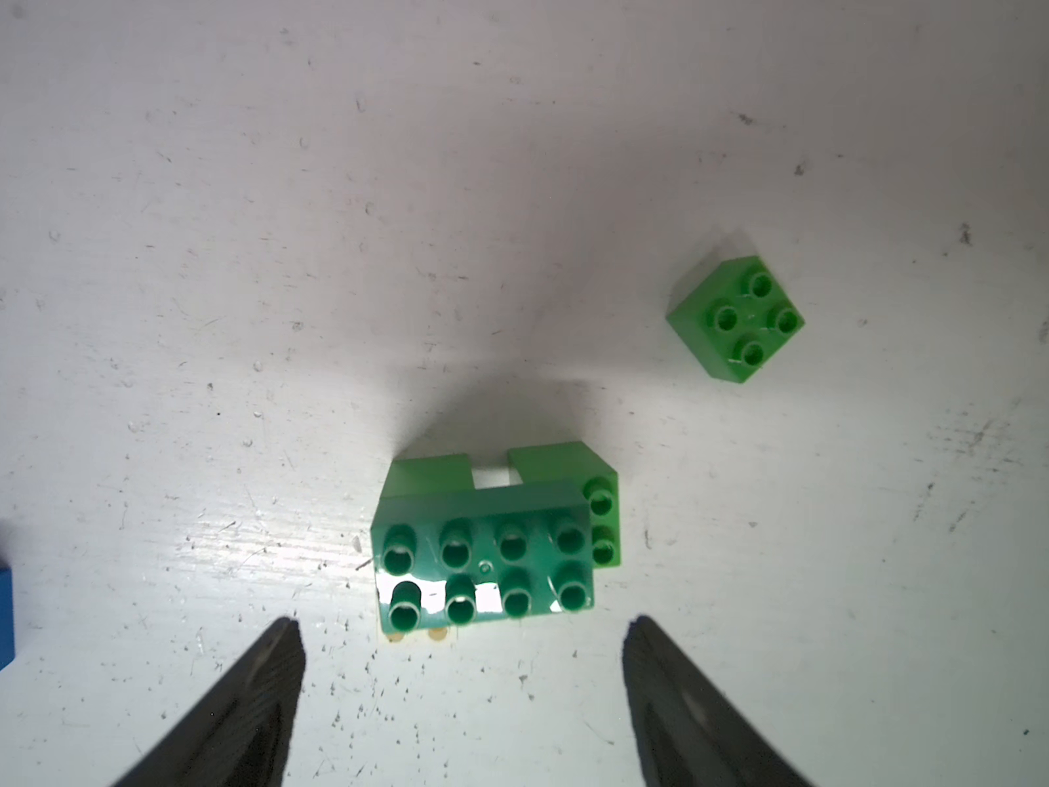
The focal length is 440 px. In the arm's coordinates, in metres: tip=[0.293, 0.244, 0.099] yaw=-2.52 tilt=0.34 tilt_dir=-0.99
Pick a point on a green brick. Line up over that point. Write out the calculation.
Green brick: at (478, 555)
Spot straight below the gripper: (466, 573)
Offset right in the image ≈ 0.004 m
Offset up in the image ≈ 0.003 m
Image right, in the arm's axes = (cos(yaw), sin(yaw)) = (cos(-2.52), sin(-2.52)) = (-0.813, -0.582)
Image up, in the arm's axes = (-sin(yaw), cos(yaw)) = (0.582, -0.813)
Move = offset right × image right + offset up × image up = 0.004 × (-0.813, -0.582) + 0.003 × (0.582, -0.813) = (-0.002, -0.005) m
Target = tip + move = (0.293, 0.244) + (-0.002, -0.005) = (0.291, 0.239) m
Length of the move = √((-0.002)² + (-0.005)²) = 0.005 m
Already lined up (within 0.02 m)? 0.005 < 0.02, so yes
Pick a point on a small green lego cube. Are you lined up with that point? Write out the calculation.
Small green lego cube: at (737, 318)
Spot straight below the gripper: (466, 573)
Offset right in the image ≈ 0.097 m
Offset up in the image ≈ 0.066 m
Image right, in the arm's axes = (cos(yaw), sin(yaw)) = (cos(-2.52), sin(-2.52)) = (-0.813, -0.582)
Image up, in the arm's axes = (-sin(yaw), cos(yaw)) = (0.582, -0.813)
Move = offset right × image right + offset up × image up = 0.097 × (-0.813, -0.582) + 0.066 × (0.582, -0.813) = (-0.040, -0.110) m
Target = tip + move = (0.293, 0.244) + (-0.040, -0.110) = (0.253, 0.134) m
Length of the move = √((-0.040)² + (-0.110)²) = 0.117 m
Lined up (within 0.02 m)? 0.117 ≥ 0.02, so no
